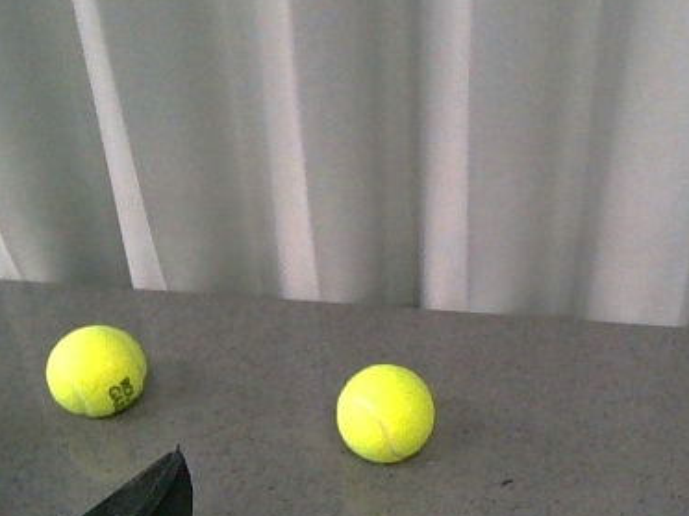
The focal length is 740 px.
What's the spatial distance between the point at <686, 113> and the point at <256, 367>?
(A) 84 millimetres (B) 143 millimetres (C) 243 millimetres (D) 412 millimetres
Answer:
D
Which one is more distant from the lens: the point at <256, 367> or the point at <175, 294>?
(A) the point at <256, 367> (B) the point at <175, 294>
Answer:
B
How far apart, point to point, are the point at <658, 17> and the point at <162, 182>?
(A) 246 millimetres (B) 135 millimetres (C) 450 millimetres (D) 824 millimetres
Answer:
C
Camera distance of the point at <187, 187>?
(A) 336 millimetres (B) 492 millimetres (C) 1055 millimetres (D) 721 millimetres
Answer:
D
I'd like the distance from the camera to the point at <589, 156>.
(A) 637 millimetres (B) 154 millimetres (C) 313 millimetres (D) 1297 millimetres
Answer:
A
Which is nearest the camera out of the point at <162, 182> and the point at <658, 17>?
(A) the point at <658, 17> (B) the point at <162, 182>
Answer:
A
